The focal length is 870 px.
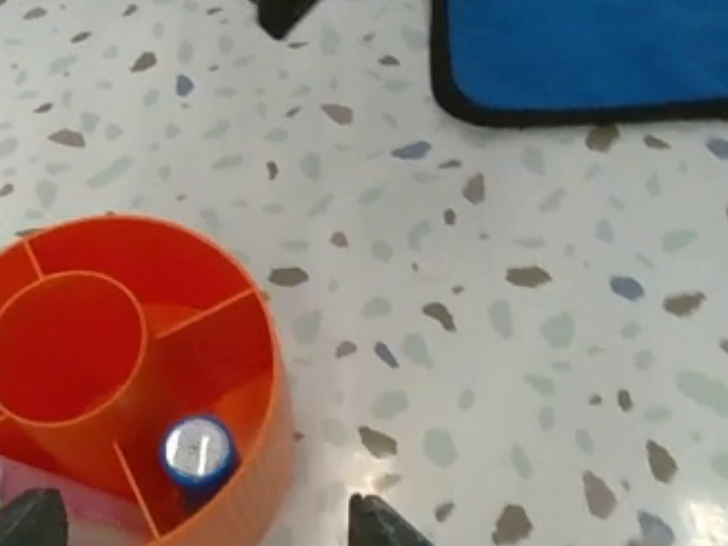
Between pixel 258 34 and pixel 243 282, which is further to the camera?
pixel 258 34

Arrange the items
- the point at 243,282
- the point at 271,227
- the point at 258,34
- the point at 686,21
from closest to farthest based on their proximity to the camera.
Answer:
the point at 243,282
the point at 271,227
the point at 686,21
the point at 258,34

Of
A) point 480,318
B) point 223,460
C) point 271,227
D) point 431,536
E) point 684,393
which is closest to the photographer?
point 223,460

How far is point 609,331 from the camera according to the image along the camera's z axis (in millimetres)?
419

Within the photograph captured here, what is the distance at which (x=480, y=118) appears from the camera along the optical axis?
0.496m

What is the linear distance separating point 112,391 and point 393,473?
13.0 cm

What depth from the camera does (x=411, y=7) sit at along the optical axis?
56.4cm

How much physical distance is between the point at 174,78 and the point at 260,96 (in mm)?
62

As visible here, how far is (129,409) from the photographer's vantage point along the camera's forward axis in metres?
0.296

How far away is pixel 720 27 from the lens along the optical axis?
20.28 inches

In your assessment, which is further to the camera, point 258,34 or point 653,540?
point 258,34

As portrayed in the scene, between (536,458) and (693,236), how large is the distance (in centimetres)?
14.2

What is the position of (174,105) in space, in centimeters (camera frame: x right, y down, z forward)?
(-11.8, -10.2, 53.5)

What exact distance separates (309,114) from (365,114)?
0.033m

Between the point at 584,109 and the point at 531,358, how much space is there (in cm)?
15.2

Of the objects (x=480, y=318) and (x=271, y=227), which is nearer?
(x=480, y=318)

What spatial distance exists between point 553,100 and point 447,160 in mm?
65

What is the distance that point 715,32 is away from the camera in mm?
514

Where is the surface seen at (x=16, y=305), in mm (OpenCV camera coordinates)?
(-129, 11, 308)

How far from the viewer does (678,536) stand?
36.0 cm

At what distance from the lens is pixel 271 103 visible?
20.79 inches

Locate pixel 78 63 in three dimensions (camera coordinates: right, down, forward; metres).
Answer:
(-0.189, -0.138, 0.569)

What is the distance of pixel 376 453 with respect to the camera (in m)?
0.391
